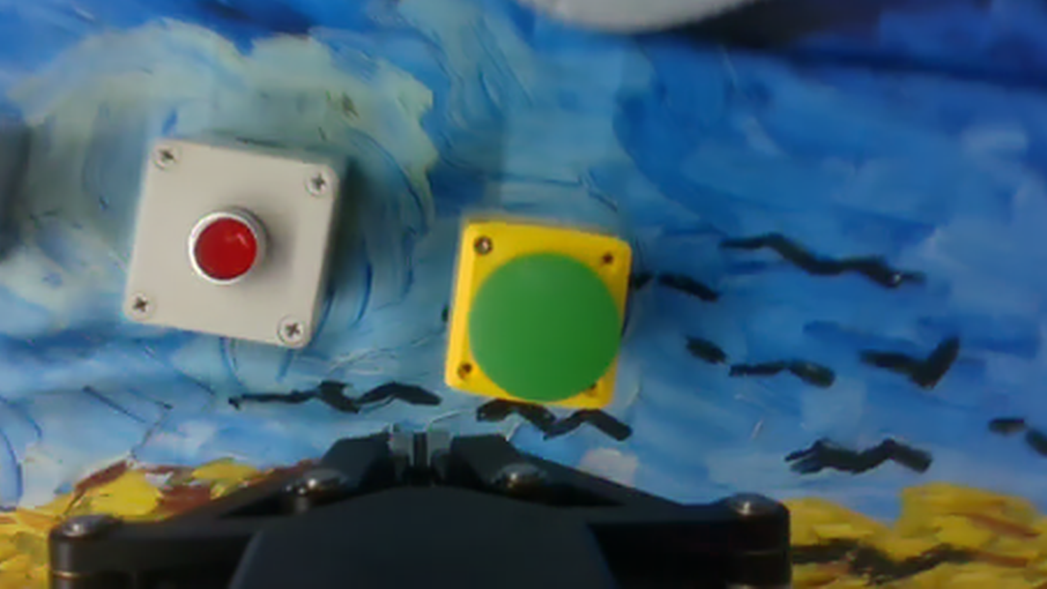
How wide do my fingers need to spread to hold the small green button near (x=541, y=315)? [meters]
The small green button near (x=541, y=315): about 0.058m.
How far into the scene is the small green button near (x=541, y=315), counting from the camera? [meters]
Approximately 0.402m.
